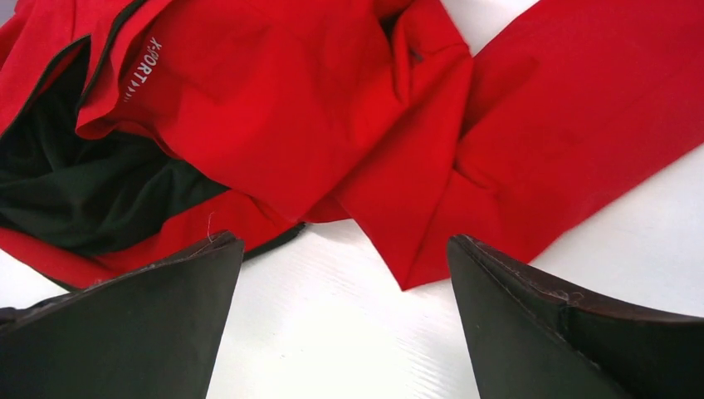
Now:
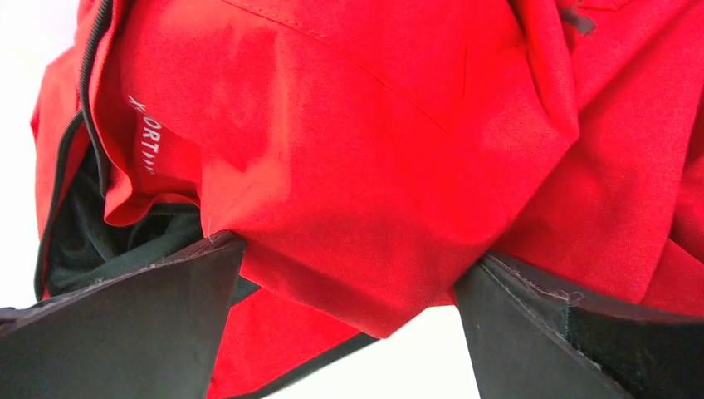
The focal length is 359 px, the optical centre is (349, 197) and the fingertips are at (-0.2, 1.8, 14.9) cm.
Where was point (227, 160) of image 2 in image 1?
[209, 96]
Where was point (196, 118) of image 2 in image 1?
[199, 62]
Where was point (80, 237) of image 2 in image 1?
[29, 146]
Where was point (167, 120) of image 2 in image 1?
[176, 59]
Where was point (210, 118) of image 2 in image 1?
[209, 65]
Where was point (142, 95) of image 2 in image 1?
[164, 39]
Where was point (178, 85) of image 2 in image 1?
[196, 38]
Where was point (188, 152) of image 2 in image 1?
[167, 88]
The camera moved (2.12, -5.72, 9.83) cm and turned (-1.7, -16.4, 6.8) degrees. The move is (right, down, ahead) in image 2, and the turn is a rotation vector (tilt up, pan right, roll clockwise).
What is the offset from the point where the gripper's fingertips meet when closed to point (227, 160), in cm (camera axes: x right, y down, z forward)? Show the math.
In image 1: (209, 96)
Lens distortion: small
Corrected for the turn = (209, 96) rotated by (1.7, 16.4, -6.8) degrees = (307, 102)
Disparity in x = 307 - 227 = 80 px
Pixels from centre = 307 - 349 = -42 px
Depth = (focal length * move right - pixels from centre * move ahead) / disparity = (359 * 2.12 - (-42) * 9.83) / 80 = (761.08 - (-412.86)) / 80 = 1173.94 / 80 = 14.7 cm
Right of the camera = (x - centre x) * depth / focal length = (227 - 349) * 14.7 / 359 = -5.0 cm
Down from the camera = (y - centre y) * depth / focal length = (160 - 197) * 14.7 / 359 = -1.5 cm
From the fingertips = (right, down, depth) - fingertips = (-5.0, -1.5, 14.7) - (-0.2, 1.8, 14.9) = (-4.8, -3.3, -0.2) cm
Between the fingers? no
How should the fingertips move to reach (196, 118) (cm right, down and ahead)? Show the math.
In image 1: (199, 62)
Lens distortion: small
Corrected for the turn = (199, 62) rotated by (1.7, 16.4, -6.8) degrees = (294, 72)
Disparity in x = 294 - 196 = 98 px
Pixels from centre = 294 - 349 = -55 px
Depth = (focal length * move right - pixels from centre * move ahead) / disparity = (359 * 2.12 - (-55) * 9.83) / 98 = (761.08 - (-540.65)) / 98 = 1301.73 / 98 = 13.3 cm
Right of the camera = (x - centre x) * depth / focal length = (196 - 349) * 13.3 / 359 = -5.7 cm
Down from the camera = (y - centre y) * depth / focal length = (118 - 197) * 13.3 / 359 = -2.9 cm
From the fingertips = (right, down, depth) - fingertips = (-5.7, -2.9, 13.3) - (-0.2, 1.8, 14.9) = (-5.5, -4.7, -1.6) cm
Between the fingers? no
